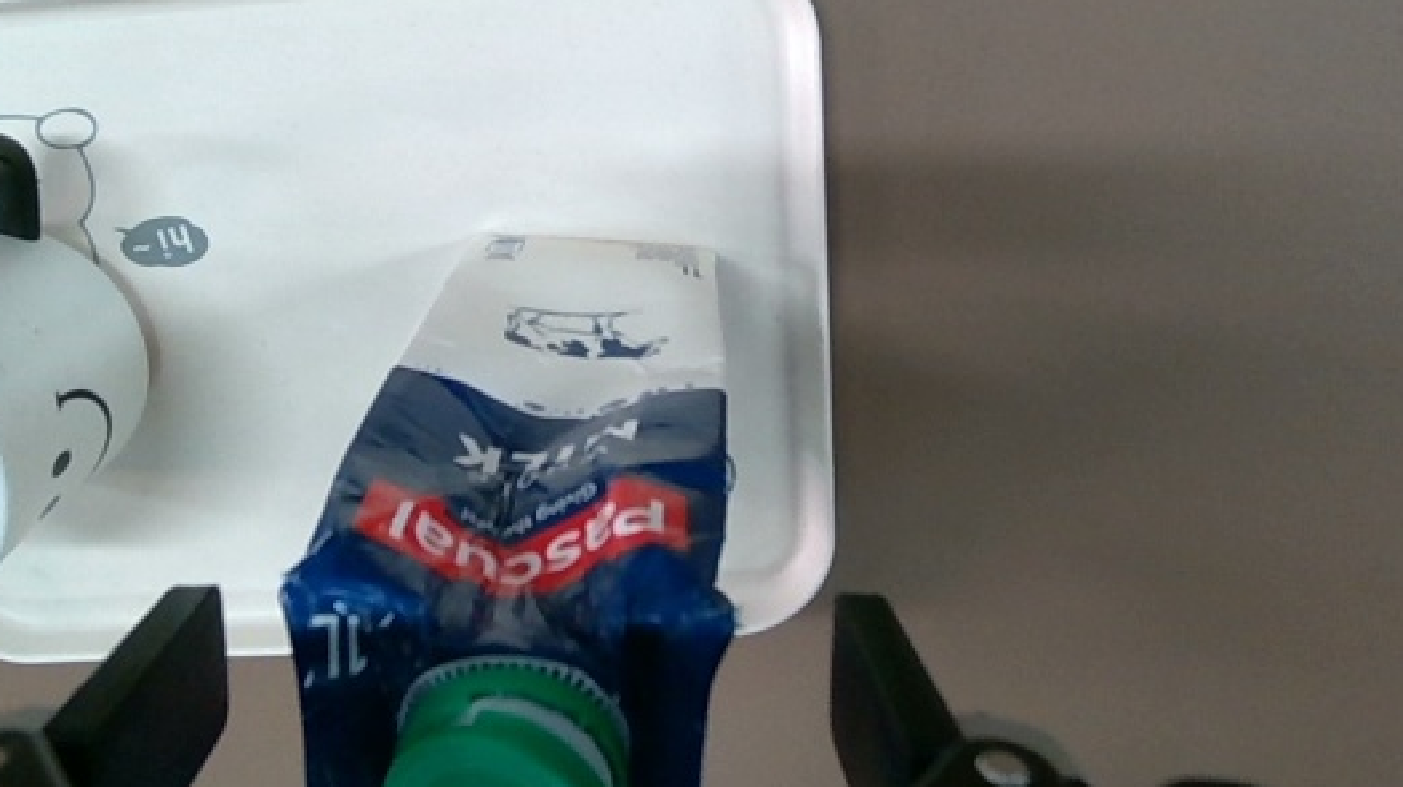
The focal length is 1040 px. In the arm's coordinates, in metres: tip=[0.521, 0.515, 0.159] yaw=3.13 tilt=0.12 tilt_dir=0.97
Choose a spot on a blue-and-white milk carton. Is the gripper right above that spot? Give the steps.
Blue-and-white milk carton: pixel (534, 481)
Where the gripper would land: (538, 620)
Gap right in the picture: about -0.002 m
Gap up in the picture: about 0.016 m
Picture right, in the arm's axes = (cos(yaw), sin(yaw)) = (cos(3.13), sin(3.13)) = (-1.000, 0.012)
Picture up, in the arm's axes = (-sin(yaw), cos(yaw)) = (-0.012, -1.000)
Move = gap right * picture right + gap up * picture up = -0.002 * (-1.000, 0.012) + 0.016 * (-0.012, -1.000) = (0.002, -0.016) m
New position = tip + move = (0.521, 0.515) + (0.002, -0.016) = (0.523, 0.499) m
Length of the move = sqrt(0.002^2 + (-0.016)^2) = 0.016 m
Lined up (within 0.02 m)? 0.016 < 0.02, so yes
